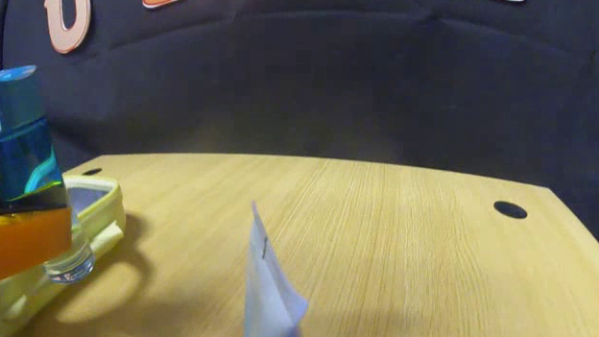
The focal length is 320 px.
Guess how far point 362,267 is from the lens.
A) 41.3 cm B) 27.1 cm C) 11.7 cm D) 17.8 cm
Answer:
B
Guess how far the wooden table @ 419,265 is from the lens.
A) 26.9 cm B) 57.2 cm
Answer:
A
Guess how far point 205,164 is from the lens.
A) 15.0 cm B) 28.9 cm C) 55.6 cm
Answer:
C
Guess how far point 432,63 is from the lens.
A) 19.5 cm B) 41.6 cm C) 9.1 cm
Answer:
B
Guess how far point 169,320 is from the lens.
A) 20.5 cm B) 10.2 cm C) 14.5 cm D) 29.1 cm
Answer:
A
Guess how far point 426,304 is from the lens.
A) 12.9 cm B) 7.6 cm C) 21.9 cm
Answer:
C
